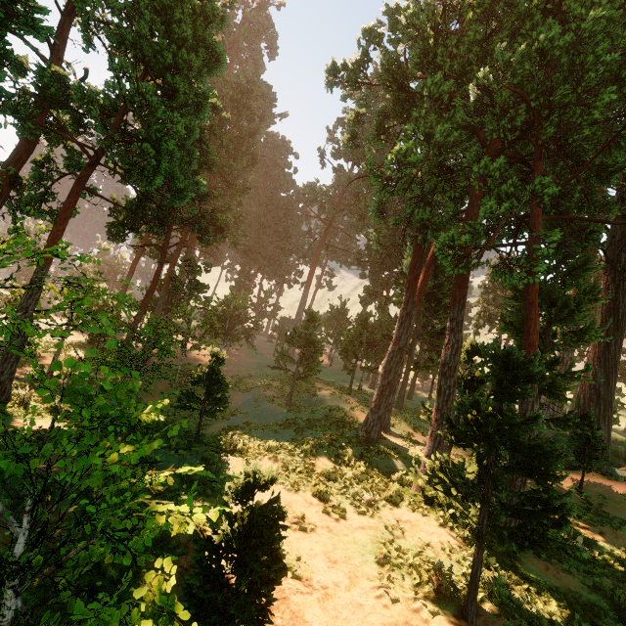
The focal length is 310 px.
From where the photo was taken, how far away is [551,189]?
9.97 metres

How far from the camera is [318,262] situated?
4862 centimetres

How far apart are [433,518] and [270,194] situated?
46959 mm

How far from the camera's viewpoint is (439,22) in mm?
12922

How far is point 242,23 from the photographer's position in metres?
42.8

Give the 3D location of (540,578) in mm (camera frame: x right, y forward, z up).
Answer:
(6380, 8781, -7450)

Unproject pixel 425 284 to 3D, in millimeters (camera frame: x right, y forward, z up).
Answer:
(7100, 19672, 1814)

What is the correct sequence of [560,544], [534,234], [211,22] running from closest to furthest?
[560,544] → [534,234] → [211,22]

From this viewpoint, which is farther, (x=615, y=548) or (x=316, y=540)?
(x=615, y=548)

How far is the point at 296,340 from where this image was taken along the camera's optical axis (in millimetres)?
26781

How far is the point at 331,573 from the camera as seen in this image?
25.0 feet

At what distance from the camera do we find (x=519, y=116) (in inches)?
413

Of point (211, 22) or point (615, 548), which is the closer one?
point (615, 548)

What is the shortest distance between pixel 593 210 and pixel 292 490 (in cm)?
1502

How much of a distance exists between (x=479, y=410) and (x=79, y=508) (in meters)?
10.2

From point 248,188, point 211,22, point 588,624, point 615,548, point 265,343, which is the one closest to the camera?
point 588,624

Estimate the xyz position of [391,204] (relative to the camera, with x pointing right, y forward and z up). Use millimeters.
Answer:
(12374, 49188, 16985)

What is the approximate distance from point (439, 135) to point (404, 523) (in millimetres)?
12925

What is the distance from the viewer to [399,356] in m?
15.5

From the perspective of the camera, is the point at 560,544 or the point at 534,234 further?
the point at 534,234

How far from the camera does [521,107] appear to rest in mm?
10203

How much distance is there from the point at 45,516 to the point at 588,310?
65.2 ft

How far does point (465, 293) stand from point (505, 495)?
24.7ft
